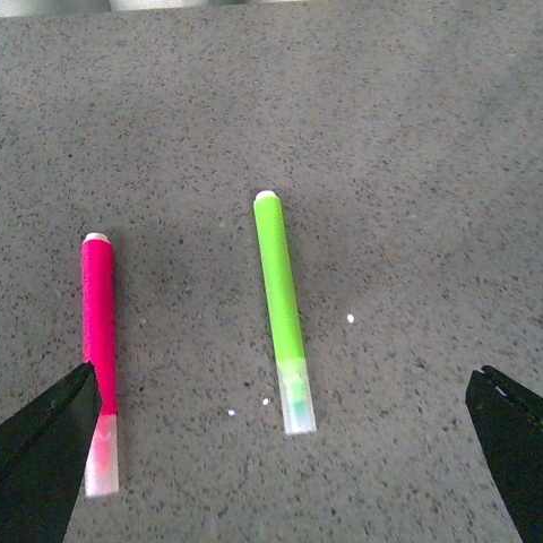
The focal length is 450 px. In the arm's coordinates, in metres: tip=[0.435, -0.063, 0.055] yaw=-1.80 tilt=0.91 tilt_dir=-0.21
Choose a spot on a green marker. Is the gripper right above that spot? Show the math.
Green marker: pixel (299, 417)
Spot straight below the gripper: (254, 423)
Error right in the image ≈ 0.021 m
Error up in the image ≈ 0.003 m
Image right, in the arm's axes = (cos(yaw), sin(yaw)) = (cos(-1.80), sin(-1.80)) = (-0.227, -0.974)
Image up, in the arm's axes = (-sin(yaw), cos(yaw)) = (0.974, -0.227)
Move = error right × image right + error up × image up = 0.021 × (-0.227, -0.974) + 0.003 × (0.974, -0.227) = (-0.002, -0.021) m
Target = tip + move = (0.435, -0.063) + (-0.002, -0.021) = (0.433, -0.084) m
Distance to move = √((-0.002)² + (-0.021)²) = 0.021 m
Lined up (within 0.02 m)? 0.021 ≥ 0.02, so no
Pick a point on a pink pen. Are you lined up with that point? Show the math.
Pink pen: pixel (97, 299)
Spot straight below the gripper: (254, 423)
Error right in the image ≈ -0.081 m
Error up in the image ≈ 0.058 m
Image right, in the arm's axes = (cos(yaw), sin(yaw)) = (cos(-1.80), sin(-1.80)) = (-0.227, -0.974)
Image up, in the arm's axes = (-sin(yaw), cos(yaw)) = (0.974, -0.227)
Move = error right × image right + error up × image up = -0.081 × (-0.227, -0.974) + 0.058 × (0.974, -0.227) = (0.075, 0.066) m
Target = tip + move = (0.435, -0.063) + (0.075, 0.066) = (0.510, 0.003) m
Distance to move = √(0.075² + 0.066²) = 0.100 m
Lined up (within 0.02 m)? 0.100 ≥ 0.02, so no
